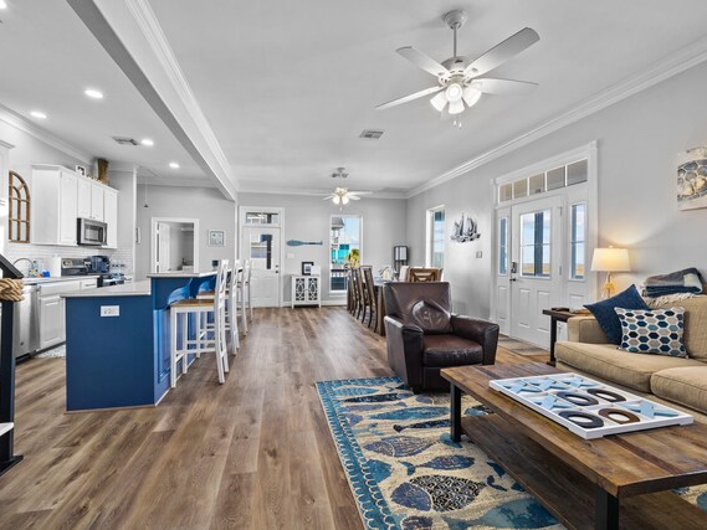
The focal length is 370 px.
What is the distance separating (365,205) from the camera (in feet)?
30.1

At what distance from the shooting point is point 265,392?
311 centimetres

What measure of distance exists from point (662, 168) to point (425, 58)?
2.46 metres

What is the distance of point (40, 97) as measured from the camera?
12.6 feet

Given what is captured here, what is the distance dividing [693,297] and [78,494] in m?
4.07

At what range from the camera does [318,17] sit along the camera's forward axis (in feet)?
8.56

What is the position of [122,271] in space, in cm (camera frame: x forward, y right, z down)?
(648, -406, 11)

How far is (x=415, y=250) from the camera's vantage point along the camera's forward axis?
8.83 meters

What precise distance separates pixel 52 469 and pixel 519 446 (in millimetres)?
2516

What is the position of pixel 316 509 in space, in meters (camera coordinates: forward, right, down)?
(1.69, -0.17, 1.11)

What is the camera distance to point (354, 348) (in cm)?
465

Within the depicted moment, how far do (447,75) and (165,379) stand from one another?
3272 millimetres

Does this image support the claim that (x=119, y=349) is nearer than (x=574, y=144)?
Yes

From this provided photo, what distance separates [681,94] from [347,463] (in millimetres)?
3921

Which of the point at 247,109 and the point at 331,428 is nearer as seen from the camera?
the point at 331,428

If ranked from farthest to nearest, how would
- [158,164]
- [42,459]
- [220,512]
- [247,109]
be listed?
1. [158,164]
2. [247,109]
3. [42,459]
4. [220,512]

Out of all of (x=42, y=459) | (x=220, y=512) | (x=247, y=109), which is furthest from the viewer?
(x=247, y=109)

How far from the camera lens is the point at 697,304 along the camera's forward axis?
2.69 m

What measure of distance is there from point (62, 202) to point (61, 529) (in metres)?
4.68

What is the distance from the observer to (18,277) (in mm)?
1803

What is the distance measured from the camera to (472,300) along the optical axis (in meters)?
6.40

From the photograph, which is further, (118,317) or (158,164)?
(158,164)

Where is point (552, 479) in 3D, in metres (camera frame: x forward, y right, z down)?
(1.71, 0.91, 0.98)
